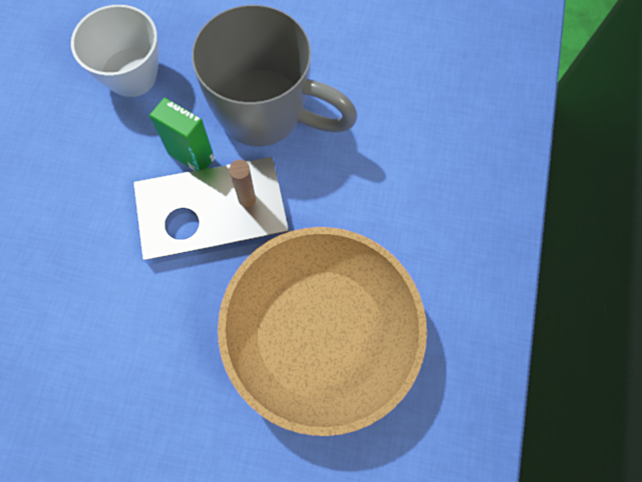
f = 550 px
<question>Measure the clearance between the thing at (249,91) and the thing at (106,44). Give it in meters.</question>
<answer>0.04</answer>
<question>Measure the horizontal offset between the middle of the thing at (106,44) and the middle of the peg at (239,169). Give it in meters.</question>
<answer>0.14</answer>
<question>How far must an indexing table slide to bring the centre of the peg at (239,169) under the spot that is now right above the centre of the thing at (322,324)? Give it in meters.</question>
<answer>0.10</answer>
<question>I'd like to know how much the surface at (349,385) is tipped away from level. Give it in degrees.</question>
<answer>1</answer>
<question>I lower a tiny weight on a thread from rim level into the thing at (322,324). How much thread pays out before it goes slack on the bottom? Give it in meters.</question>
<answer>0.03</answer>
